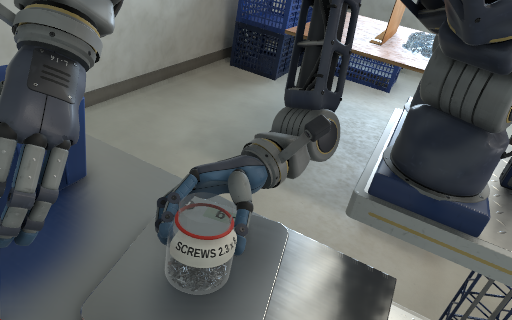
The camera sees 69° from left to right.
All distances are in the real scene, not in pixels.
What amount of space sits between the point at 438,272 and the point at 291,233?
4.739 feet

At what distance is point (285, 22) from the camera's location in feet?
10.569

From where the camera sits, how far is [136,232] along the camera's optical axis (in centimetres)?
47.0

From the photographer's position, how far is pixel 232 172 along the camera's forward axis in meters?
0.420

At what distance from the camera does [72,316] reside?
1.189ft

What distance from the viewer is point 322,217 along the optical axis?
6.125 ft

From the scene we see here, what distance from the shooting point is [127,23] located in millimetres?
2466

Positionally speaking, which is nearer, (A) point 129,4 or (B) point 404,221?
(B) point 404,221

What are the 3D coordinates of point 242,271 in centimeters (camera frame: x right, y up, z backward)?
(-1.5, -12.6, -42.3)

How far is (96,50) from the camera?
1.013 ft

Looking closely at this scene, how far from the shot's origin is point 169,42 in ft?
9.610

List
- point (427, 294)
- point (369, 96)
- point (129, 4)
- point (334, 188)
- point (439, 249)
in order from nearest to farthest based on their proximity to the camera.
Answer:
1. point (439, 249)
2. point (427, 294)
3. point (334, 188)
4. point (129, 4)
5. point (369, 96)

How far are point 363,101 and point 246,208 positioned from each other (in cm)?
323.8

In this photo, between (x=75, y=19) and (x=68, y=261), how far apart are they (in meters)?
0.263

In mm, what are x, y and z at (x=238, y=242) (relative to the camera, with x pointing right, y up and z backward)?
(-18, -84, -380)

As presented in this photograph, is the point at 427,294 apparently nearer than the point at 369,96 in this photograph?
Yes

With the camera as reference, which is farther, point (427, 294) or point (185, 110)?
point (185, 110)

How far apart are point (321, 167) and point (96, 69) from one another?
5.070 feet

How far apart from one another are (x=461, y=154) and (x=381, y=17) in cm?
503.9

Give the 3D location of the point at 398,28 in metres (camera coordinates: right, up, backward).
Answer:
(1.000, 0.923, -2.627)

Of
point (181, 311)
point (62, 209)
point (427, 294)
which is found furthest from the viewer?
point (427, 294)

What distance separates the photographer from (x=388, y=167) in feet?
1.866

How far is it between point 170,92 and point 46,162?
8.767ft
